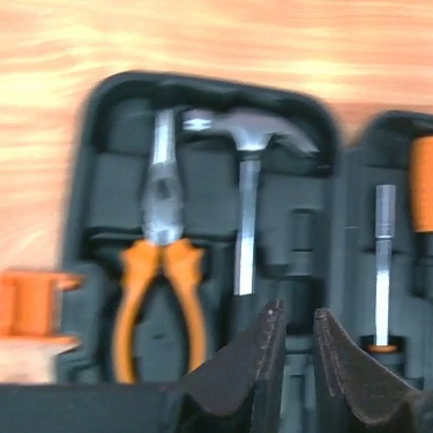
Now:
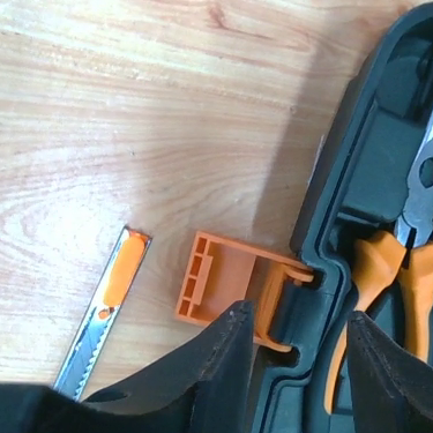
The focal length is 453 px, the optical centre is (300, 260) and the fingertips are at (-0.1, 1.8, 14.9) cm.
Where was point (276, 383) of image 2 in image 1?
[68, 367]
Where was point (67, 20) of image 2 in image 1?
out of view
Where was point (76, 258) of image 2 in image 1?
out of view
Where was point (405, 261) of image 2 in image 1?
[159, 256]
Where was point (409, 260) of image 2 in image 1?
[162, 255]
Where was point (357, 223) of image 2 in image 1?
[117, 238]
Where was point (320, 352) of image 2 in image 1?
[103, 338]
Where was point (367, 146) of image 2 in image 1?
[97, 181]
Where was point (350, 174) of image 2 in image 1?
[87, 204]
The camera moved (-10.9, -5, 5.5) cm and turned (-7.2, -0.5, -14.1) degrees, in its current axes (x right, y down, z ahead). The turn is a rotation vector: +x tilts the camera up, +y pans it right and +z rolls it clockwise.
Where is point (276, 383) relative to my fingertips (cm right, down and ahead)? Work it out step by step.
Match in image 1: (68, 367)
Lens distortion: small
Without the rotation = (68, 367) rotated by (7.2, 0.5, 14.1) degrees = (64, 251)
Shift in x = 64 - 276 = -212 px
Pixels from centre = 64 - 300 = -236 px
Depth = (focal length × move right - pixels from centre × move ahead) / shift = (453 × (-10.9) - (-236) × 5.5) / (-212) = (-4937.7 - (-1298)) / (-212) = -3639.7 / (-212) = 17.2 cm
Right of the camera = (x - centre x) × depth / focal length = (276 - 300) × 17.2 / 453 = -0.9 cm
Down from the camera = (y - centre y) × depth / focal length = (383 - 260) × 17.2 / 453 = 4.7 cm
Offset = (right, down, depth) - fingertips = (-0.9, 4.7, 17.2) - (-0.1, 1.8, 14.9) = (-0.8, 2.9, 2.3) cm
Between the fingers? no
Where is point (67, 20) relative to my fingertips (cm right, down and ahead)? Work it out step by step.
Match in image 1: out of view, so can't triangulate
Estimated depth ≈ 15.5 cm
Right of the camera ≈ -8.1 cm
Down from the camera ≈ -8.4 cm
Offset = (right, down, depth) - fingertips = (-8.1, -8.4, 15.5) - (-0.1, 1.8, 14.9) = (-8.0, -10.2, 0.6) cm
Between the fingers? no
